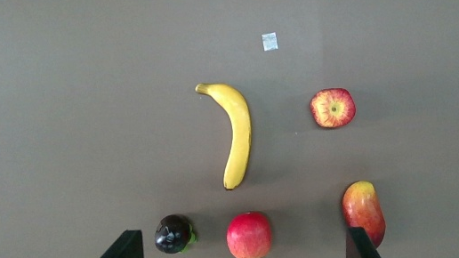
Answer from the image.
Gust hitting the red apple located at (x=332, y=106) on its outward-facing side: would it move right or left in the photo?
left
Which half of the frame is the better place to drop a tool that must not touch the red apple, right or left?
left
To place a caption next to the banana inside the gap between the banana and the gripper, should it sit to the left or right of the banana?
right
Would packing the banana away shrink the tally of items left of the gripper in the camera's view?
yes
